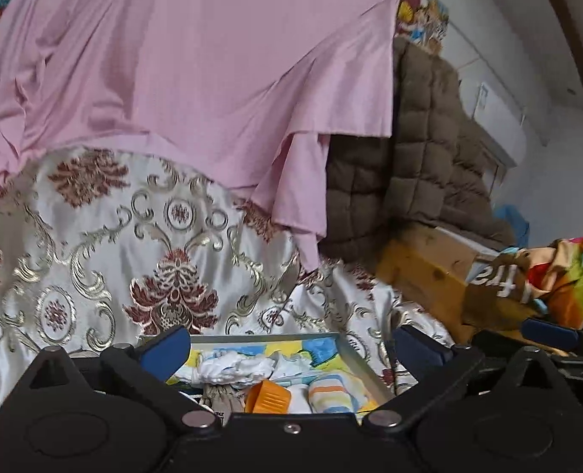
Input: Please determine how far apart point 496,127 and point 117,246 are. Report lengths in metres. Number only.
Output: 1.856
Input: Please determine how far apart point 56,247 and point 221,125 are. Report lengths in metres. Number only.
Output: 0.645
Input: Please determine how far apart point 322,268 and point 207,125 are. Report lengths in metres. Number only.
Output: 0.535
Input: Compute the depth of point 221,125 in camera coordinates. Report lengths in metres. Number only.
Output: 0.911
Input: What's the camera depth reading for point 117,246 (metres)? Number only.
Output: 0.461
